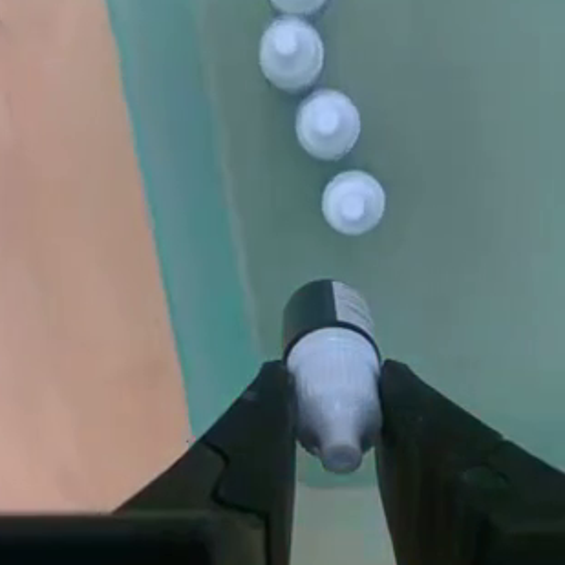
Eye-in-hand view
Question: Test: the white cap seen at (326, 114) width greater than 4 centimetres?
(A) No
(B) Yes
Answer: (A) No

